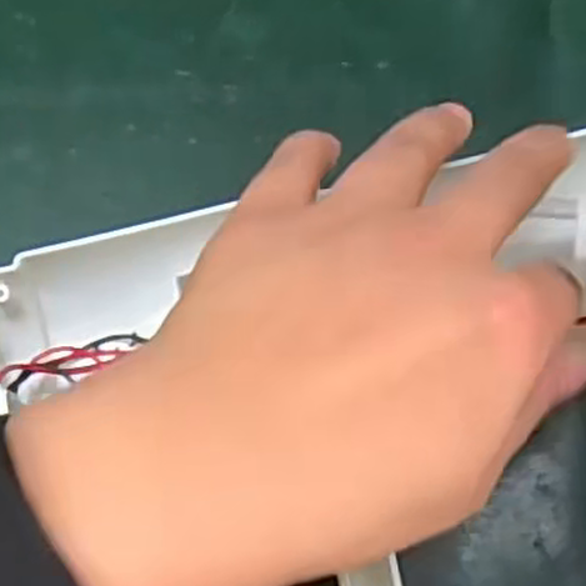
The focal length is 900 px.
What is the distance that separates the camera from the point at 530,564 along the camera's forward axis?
25.5cm

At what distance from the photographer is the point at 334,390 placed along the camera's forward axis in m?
0.17

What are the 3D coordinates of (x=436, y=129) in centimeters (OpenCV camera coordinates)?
(3.6, -4.1, 23.5)

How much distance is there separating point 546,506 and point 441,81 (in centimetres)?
13.7

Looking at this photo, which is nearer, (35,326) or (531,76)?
(35,326)

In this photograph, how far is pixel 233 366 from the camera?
0.17 meters

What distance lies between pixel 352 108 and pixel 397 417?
0.496 feet

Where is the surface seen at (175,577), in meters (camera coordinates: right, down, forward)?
(-0.019, 0.047, 0.146)

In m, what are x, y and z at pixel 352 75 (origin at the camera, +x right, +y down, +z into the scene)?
(0.019, -0.071, 0.302)

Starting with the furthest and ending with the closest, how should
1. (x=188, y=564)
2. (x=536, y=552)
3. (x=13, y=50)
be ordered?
(x=13, y=50) > (x=536, y=552) > (x=188, y=564)

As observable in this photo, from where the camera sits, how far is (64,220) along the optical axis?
0.914 ft

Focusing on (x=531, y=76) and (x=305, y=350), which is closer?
(x=305, y=350)

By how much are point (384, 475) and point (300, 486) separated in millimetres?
17

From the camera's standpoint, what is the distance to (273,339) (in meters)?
0.17

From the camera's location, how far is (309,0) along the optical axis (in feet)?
1.02

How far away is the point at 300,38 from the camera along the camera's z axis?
0.30 metres

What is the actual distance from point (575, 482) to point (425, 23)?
155 millimetres

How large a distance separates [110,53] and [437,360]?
0.569 ft

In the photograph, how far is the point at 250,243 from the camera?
0.648 feet

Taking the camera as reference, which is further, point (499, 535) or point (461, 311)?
point (499, 535)

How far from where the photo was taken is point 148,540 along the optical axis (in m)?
0.14

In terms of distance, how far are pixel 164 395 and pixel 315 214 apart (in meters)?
0.06

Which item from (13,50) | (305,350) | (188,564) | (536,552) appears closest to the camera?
(188,564)
